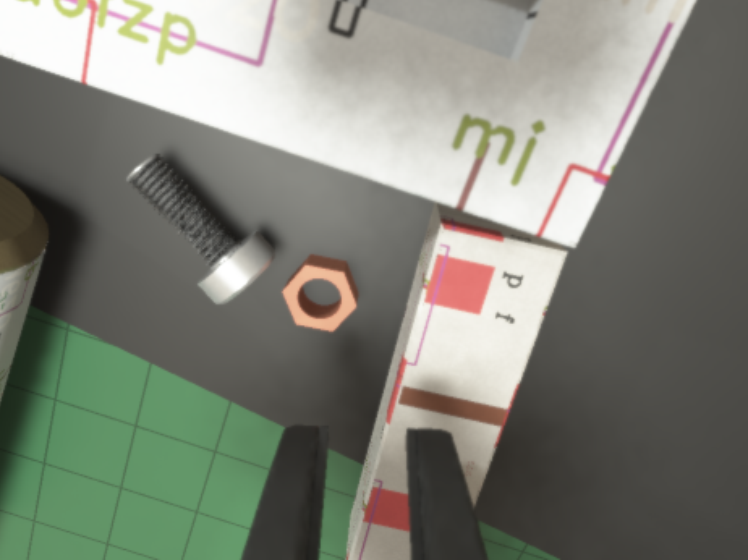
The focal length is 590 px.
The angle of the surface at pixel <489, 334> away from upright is 90°.
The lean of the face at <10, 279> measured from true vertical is 10°.
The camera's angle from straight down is 22°.
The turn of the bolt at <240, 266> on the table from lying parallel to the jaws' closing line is 49°.
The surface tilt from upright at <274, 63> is 90°.
